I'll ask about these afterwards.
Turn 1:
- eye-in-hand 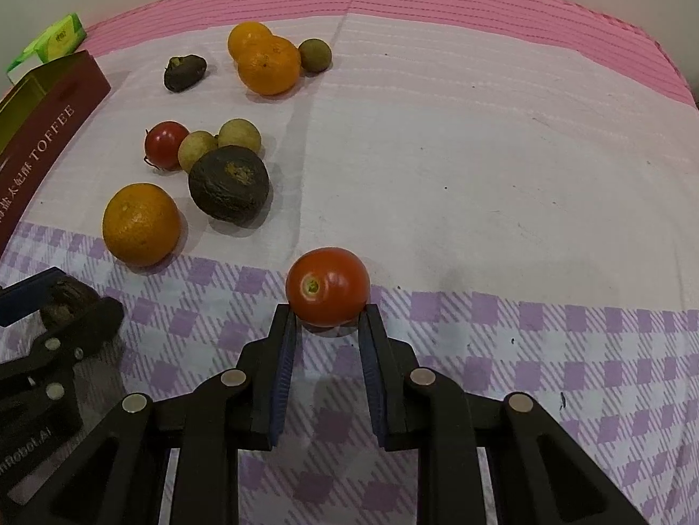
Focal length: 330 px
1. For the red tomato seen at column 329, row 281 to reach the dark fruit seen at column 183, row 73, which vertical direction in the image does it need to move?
up
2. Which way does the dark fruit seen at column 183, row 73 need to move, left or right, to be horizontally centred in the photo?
right
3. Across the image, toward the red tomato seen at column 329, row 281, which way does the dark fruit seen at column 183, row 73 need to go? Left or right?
right
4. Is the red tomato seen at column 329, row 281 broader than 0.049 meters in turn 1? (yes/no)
no
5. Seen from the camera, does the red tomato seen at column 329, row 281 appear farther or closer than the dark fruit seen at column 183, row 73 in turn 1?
closer
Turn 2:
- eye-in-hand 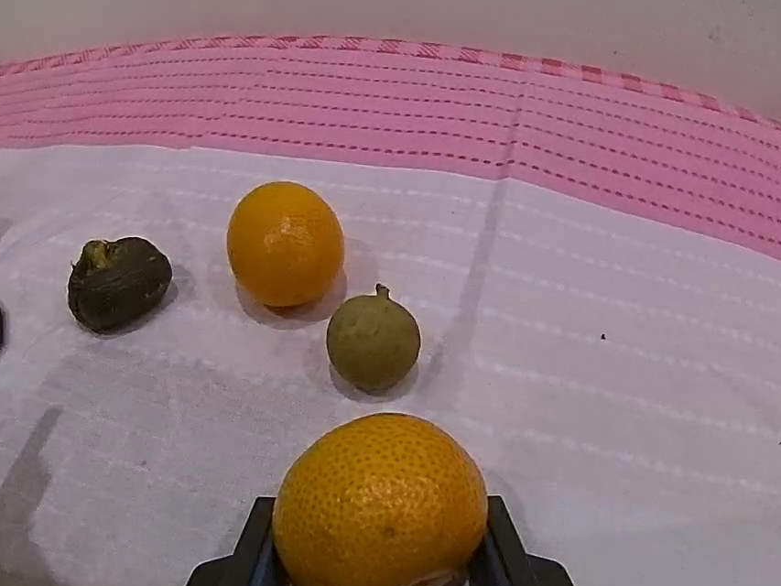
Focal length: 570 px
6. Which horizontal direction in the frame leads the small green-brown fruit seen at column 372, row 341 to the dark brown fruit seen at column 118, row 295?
left
